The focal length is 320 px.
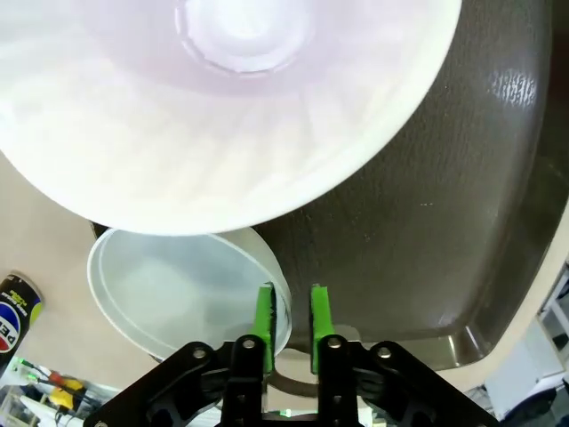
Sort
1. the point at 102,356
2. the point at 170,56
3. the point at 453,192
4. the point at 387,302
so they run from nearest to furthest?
the point at 170,56
the point at 453,192
the point at 387,302
the point at 102,356

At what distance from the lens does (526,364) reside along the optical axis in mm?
1325

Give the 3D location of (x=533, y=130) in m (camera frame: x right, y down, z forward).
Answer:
(0.154, -0.055, 0.152)

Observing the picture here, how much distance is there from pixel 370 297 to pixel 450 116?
0.136 meters

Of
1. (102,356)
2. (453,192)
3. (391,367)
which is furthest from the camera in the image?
(102,356)

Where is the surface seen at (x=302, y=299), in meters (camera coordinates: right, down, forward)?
(0.013, 0.057, 0.227)

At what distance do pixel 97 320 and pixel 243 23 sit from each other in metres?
0.280

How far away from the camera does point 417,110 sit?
154 mm

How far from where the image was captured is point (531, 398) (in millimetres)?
1252

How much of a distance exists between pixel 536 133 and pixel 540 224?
6.2cm

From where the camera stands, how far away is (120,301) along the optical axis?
17.6 centimetres

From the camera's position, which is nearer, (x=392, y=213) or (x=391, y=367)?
(x=391, y=367)

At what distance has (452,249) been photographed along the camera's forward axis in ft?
0.657

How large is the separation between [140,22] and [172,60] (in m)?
0.024

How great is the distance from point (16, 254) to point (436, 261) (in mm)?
357

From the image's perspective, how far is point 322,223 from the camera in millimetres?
192

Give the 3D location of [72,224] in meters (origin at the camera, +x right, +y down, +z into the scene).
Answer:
(-0.158, 0.004, 0.203)

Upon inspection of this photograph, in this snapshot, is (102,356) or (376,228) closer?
(376,228)

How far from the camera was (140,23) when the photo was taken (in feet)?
0.360

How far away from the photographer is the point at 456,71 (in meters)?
0.140

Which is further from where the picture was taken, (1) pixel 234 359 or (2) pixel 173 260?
(2) pixel 173 260

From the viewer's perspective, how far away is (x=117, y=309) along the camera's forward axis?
0.572ft

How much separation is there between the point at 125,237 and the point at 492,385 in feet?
7.504
